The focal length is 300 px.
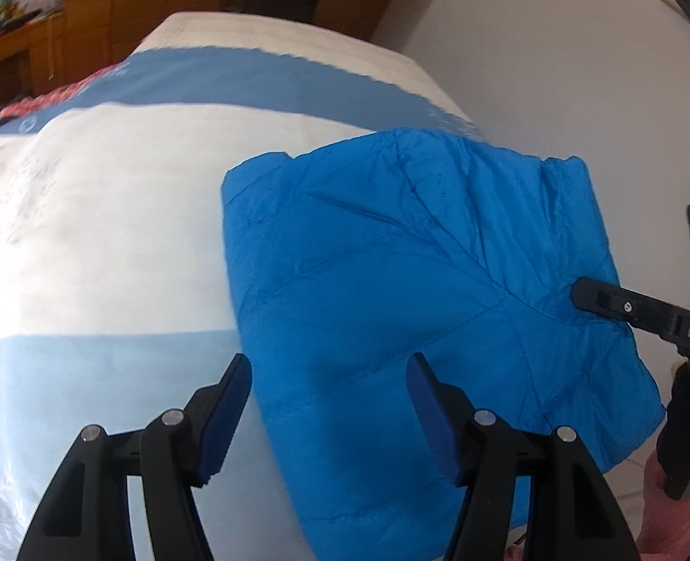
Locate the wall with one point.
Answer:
(548, 63)

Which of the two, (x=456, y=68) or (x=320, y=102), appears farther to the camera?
(x=456, y=68)

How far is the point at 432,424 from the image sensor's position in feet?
0.274

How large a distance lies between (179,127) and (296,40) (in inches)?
23.84

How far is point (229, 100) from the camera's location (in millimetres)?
393

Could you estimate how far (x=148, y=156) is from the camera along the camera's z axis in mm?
287

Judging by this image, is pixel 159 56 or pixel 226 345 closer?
pixel 226 345

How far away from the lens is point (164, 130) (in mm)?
316

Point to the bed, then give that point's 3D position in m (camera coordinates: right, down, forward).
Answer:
(83, 239), at (-0.252, -0.042, 0.210)

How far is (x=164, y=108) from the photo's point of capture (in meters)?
0.336

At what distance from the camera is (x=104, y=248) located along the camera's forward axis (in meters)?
0.217

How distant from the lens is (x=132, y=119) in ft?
0.995

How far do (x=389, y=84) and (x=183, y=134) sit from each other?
61.2 cm

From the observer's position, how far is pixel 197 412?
73 mm

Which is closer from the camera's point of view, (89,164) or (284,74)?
(89,164)

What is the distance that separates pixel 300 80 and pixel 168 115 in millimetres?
294

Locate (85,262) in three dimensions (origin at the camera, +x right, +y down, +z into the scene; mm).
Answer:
(-237, -18, 203)

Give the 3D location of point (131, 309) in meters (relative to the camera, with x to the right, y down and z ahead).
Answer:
(-0.177, 0.023, 0.206)

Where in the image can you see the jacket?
[406, 317]

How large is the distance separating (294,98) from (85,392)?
0.521m
